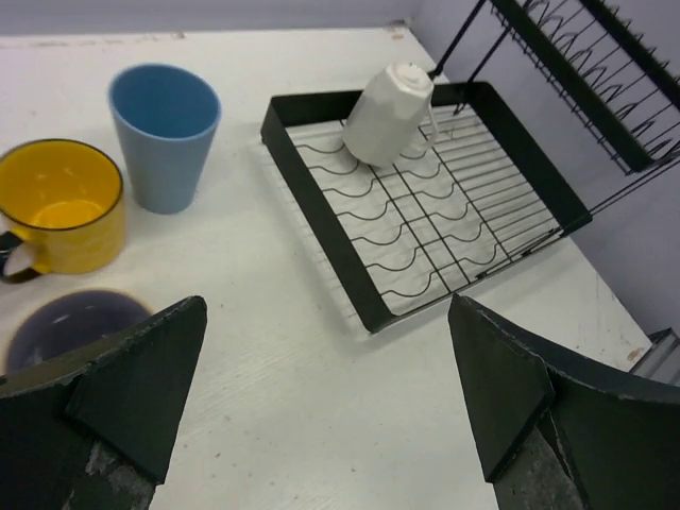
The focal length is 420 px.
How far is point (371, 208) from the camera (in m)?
0.510
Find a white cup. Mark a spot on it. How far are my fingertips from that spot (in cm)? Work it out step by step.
Where the fingertips would meet: pixel (323, 326), depth ≈ 14.8 cm
White cup: pixel (393, 105), depth ≈ 46.7 cm
Forward = object depth − fingertip depth = 46.7 − 14.8 = 31.9 cm
Right of the fingertips ≈ 6.1 cm
Down from the fingertips ≈ -19.7 cm
Straight-line distance = √(forward² + right² + down²) = √(31.9² + 6.1² + (-19.7)²) = 38.0 cm
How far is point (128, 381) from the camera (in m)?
0.102
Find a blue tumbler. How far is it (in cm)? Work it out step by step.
Pixel: (164, 108)
Edges: (154, 63), (190, 202)
Span in the image = √((190 − 154)² + (202 − 63)²) = 144 px
True span ≈ 13.3 cm
Distance = focal length × true span / span in the image = 420 × 13.3 / 144 = 38.8 cm
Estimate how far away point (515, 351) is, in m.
0.091
